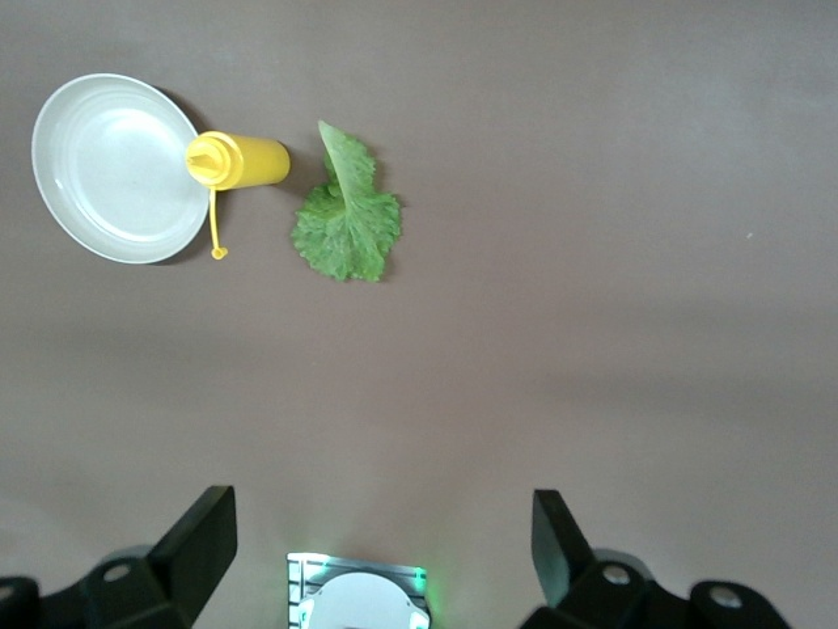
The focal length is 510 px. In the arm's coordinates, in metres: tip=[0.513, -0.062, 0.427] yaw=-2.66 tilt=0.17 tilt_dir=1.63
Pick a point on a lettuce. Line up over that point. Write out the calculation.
Lettuce: pixel (343, 216)
Going straight down, the gripper lands at: (435, 268)
Offset right in the image: about -0.098 m
Offset up in the image: about 0.059 m
Image right, in the arm's axes = (cos(yaw), sin(yaw)) = (cos(-2.66), sin(-2.66)) = (-0.886, -0.463)
Image up, in the arm's axes = (-sin(yaw), cos(yaw)) = (0.463, -0.886)
Move = offset right * image right + offset up * image up = -0.098 * (-0.886, -0.463) + 0.059 * (0.463, -0.886) = (0.114, -0.007) m
New position = tip + move = (0.513, -0.062) + (0.114, -0.007) = (0.627, -0.069) m
Distance to move = sqrt(0.114^2 + (-0.007)^2) = 0.114 m
Already lined up (within 0.02 m)? 0.114 >= 0.02, so no
